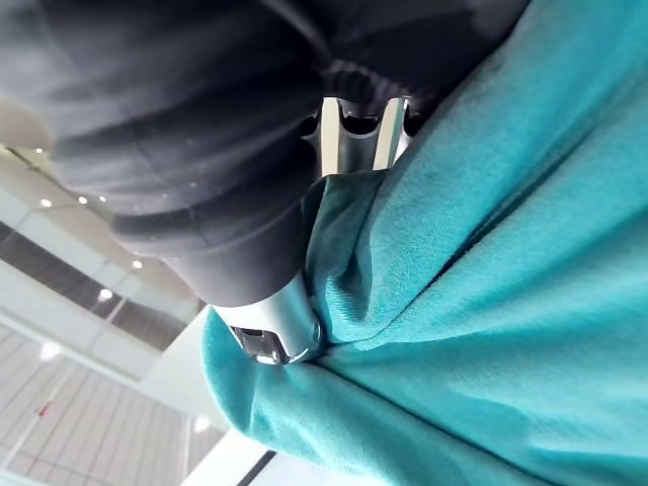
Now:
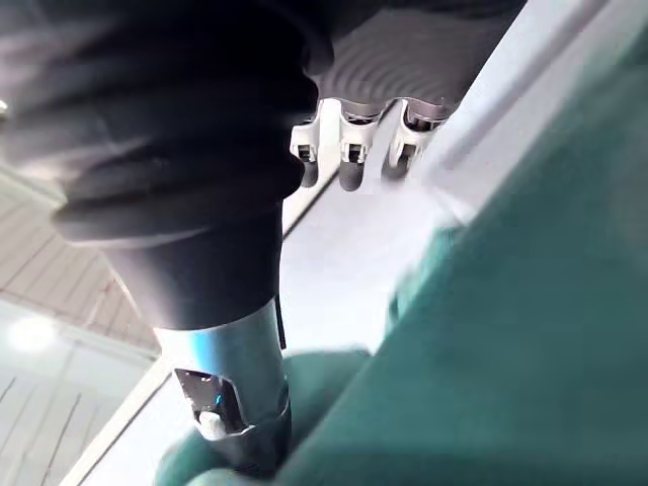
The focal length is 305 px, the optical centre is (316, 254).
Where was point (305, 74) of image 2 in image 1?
on the gripper
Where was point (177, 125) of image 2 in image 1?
on the gripper
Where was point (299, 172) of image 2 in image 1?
on the gripper
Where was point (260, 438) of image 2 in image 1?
on the gripper
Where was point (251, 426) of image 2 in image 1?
on the gripper
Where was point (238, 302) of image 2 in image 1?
on the gripper
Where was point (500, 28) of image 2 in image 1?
on the gripper
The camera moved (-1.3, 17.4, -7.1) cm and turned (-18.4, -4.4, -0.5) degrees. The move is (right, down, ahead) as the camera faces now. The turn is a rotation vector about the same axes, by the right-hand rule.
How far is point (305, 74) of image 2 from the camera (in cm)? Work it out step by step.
Same point in image 1: it moves with the camera, so can't triangulate
Depth ≈ 5.9 cm
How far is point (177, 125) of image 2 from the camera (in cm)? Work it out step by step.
Same point in image 1: it moves with the camera, so can't triangulate
Depth ≈ 4.7 cm
